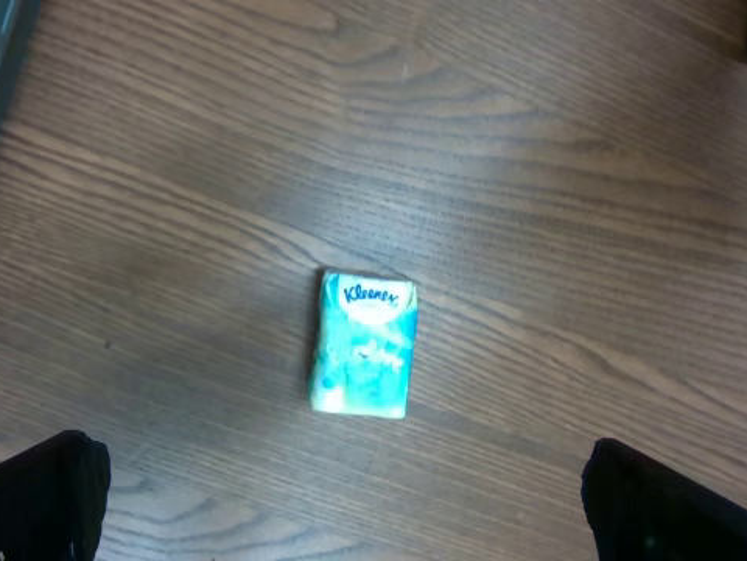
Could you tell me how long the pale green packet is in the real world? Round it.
Approximately 7 centimeters.

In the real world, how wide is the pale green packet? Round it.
Approximately 5 centimeters.

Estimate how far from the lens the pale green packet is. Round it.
Approximately 27 centimeters.

